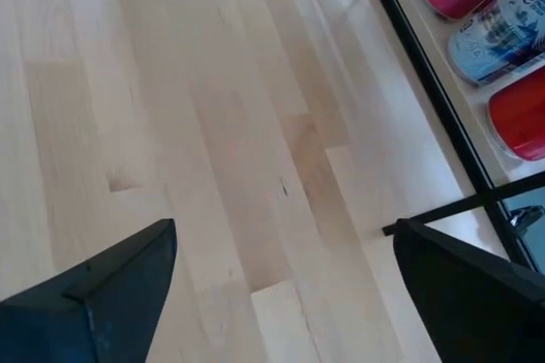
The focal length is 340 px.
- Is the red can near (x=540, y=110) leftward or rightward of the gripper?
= right
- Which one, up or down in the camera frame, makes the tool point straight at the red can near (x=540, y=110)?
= up
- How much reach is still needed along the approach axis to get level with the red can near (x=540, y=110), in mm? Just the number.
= 152
